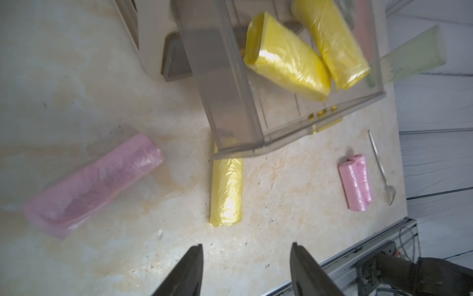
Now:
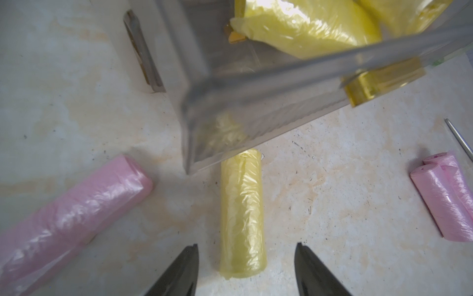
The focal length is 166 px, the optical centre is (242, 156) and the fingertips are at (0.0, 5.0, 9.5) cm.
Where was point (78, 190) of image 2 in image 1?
[113, 158]
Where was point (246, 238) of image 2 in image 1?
[230, 202]
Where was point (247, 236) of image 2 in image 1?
[231, 200]
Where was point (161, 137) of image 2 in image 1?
[167, 119]
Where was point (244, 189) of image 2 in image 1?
[232, 168]
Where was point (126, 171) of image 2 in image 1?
[150, 147]
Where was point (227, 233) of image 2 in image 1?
[218, 198]
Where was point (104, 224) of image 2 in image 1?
[130, 185]
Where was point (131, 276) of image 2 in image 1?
[145, 224]
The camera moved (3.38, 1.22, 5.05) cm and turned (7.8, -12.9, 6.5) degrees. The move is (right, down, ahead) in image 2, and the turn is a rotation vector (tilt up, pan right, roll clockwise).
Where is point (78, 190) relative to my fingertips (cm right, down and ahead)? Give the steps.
Match in image 1: (113, 158)
Lens distortion: small
Corrected for the turn = (113, 158) rotated by (-7.8, 12.9, -6.5) degrees = (165, 190)
Shift in x = 165 - 78 = 87 px
Pixels from centre = 165 - 242 = -77 px
Depth = (focal length * move right - pixels from centre * move ahead) / shift = (166 * 3.38 - (-77) * 5.05) / 87 = (561.08 - (-388.85)) / 87 = 949.93 / 87 = 10.9 cm
Right of the camera = (x - centre x) * depth / focal length = (78 - 242) * 10.9 / 166 = -10.8 cm
Down from the camera = (y - centre y) * depth / focal length = (190 - 156) * 10.9 / 166 = 2.2 cm
From the fingertips = (right, down, depth) - fingertips = (-10.8, 2.2, 10.9) - (0.0, 5.0, 9.5) = (-10.8, -2.8, 1.4) cm
Between the fingers? no
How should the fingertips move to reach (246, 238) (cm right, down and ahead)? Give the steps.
Match in image 1: (230, 202)
Lens distortion: small
Corrected for the turn = (230, 202) rotated by (-7.8, 12.9, -6.5) degrees = (275, 227)
Shift in x = 275 - 246 = 29 px
Pixels from centre = 275 - 242 = 33 px
Depth = (focal length * move right - pixels from centre * move ahead) / shift = (166 * 3.38 - 33 * 5.05) / 29 = (561.08 - 166.65) / 29 = 394.43 / 29 = 13.6 cm
Right of the camera: about 0.3 cm
Down from the camera: about 6.3 cm
From the fingertips = (right, down, depth) - fingertips = (0.3, 6.3, 13.6) - (0.0, 5.0, 9.5) = (0.3, 1.3, 4.1) cm
Between the fingers? no
